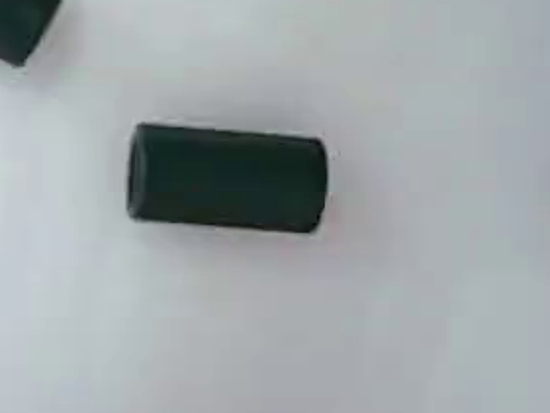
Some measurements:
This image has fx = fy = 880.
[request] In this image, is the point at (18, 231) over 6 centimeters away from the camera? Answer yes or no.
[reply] No
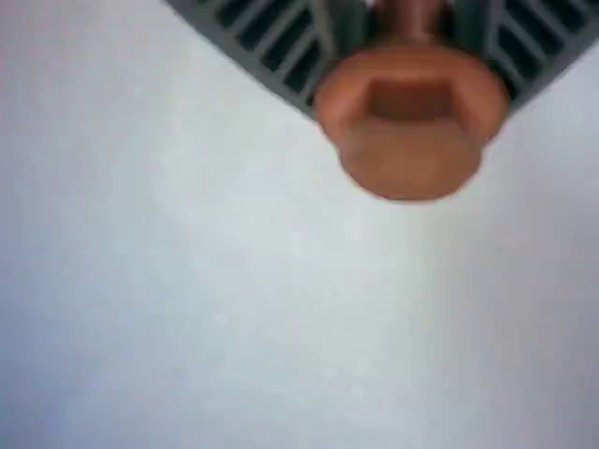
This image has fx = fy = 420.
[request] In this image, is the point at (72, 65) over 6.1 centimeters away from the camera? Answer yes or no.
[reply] Yes
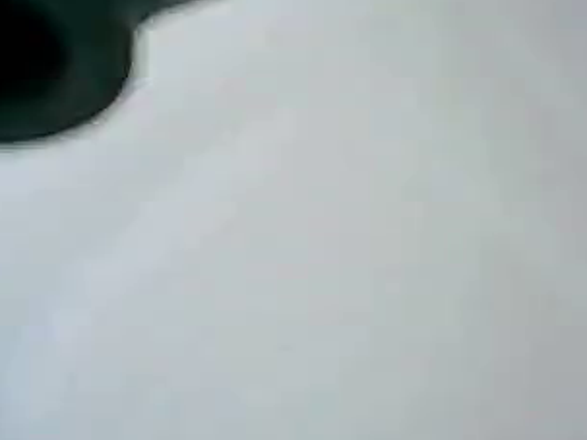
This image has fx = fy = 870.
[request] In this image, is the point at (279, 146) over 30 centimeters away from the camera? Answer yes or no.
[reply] No
